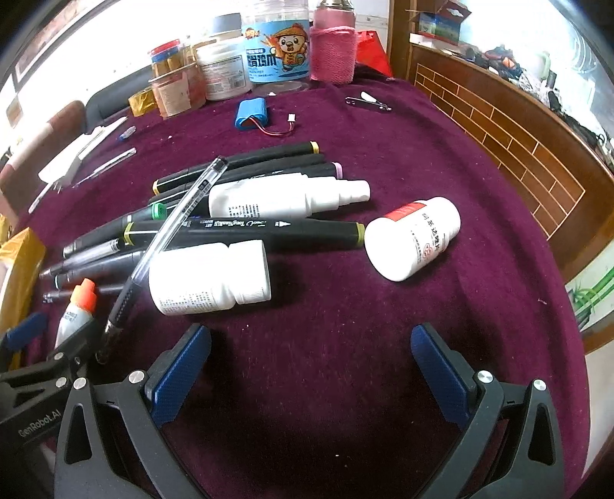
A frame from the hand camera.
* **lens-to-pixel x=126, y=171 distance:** 21.0 centimeters
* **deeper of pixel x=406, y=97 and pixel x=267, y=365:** pixel x=406, y=97
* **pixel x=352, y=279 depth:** 12.9 centimeters
